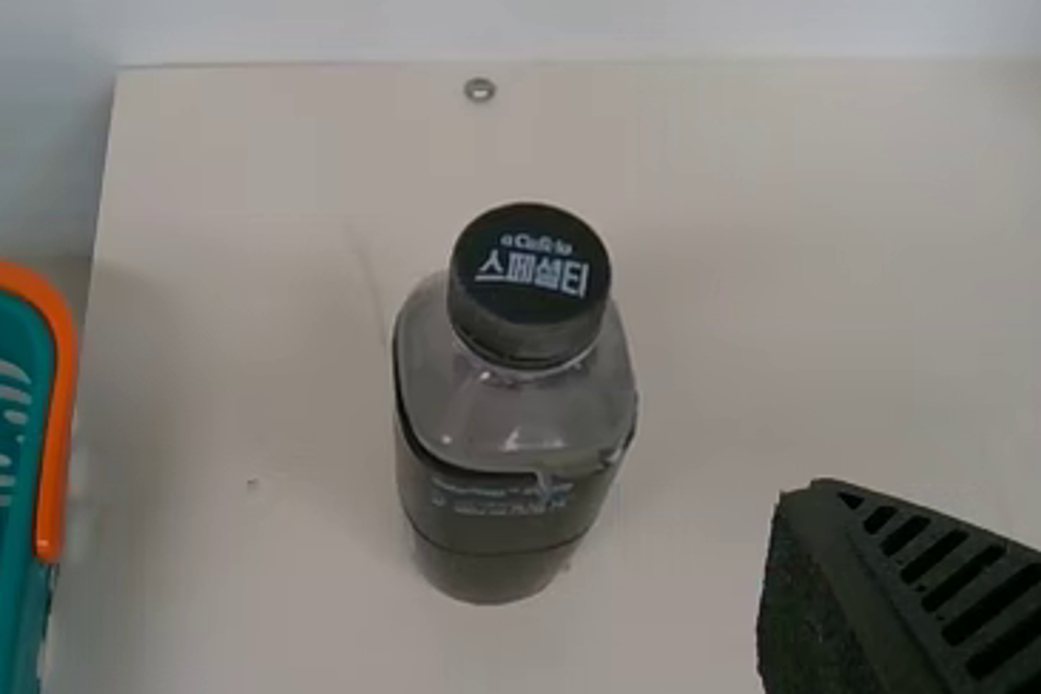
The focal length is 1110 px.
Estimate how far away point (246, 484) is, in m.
0.419
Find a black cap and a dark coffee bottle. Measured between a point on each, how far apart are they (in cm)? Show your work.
Black cap: at (527, 268), depth ≈ 26.9 cm
Dark coffee bottle: at (507, 351), depth ≈ 27.1 cm
Difference across the image ≈ 2.0 cm
Depth difference = 27.1 - 26.9 = 0.2 cm
Total distance = sqrt(difference across the image^2 + depth difference^2) = sqrt(2.0^2 + 0.2^2) = 2.0 cm
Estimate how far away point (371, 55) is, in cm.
51.6
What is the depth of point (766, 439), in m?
0.434
